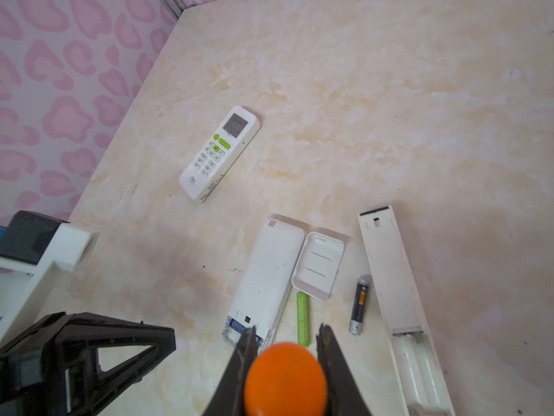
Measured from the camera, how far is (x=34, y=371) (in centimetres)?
14.3

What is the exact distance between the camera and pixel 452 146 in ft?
0.693

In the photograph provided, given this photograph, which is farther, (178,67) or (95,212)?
(178,67)

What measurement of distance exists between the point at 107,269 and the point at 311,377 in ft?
1.374

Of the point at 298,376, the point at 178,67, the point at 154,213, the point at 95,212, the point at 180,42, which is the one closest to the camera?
the point at 298,376

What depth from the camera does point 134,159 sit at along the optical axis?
45.2 cm

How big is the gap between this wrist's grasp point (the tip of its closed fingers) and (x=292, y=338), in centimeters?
14.0

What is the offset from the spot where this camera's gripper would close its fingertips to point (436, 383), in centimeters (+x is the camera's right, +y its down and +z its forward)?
(10.3, 5.7, 5.5)

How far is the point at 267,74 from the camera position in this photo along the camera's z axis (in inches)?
14.38

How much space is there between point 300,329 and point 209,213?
0.607 ft

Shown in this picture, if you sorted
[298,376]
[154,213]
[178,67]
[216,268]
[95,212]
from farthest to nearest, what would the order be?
[178,67]
[95,212]
[154,213]
[216,268]
[298,376]

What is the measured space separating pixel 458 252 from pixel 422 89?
0.533ft

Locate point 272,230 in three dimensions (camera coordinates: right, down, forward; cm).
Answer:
(-0.5, 2.2, 24.7)

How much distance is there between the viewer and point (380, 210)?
19.9 cm

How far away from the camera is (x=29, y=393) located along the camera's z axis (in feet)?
0.482

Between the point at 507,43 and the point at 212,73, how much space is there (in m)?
0.411

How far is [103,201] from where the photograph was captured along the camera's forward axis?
45.0cm

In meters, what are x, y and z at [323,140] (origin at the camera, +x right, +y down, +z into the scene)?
(0.056, -0.075, 0.276)

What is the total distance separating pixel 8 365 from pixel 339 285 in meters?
0.227

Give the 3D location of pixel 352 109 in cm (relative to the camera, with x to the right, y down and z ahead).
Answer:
(9.0, -10.9, 27.3)

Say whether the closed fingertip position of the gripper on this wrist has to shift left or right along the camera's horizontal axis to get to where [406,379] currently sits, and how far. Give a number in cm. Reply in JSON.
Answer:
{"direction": "right", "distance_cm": 8.7}

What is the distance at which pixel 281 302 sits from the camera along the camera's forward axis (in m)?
0.221

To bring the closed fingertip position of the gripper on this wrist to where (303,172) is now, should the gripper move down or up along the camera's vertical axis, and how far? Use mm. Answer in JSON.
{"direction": "up", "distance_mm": 90}

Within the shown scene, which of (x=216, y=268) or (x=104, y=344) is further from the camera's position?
(x=216, y=268)

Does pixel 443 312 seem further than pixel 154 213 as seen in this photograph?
No

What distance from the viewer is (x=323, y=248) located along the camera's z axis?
9.09 inches

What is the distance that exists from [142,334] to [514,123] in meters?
0.358
